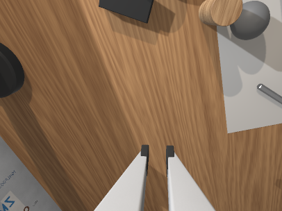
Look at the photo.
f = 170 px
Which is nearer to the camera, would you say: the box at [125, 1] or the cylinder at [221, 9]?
cylinder

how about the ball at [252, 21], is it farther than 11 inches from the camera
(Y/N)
N

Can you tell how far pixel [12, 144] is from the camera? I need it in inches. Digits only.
14.4

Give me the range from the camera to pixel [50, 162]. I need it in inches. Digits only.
14.9

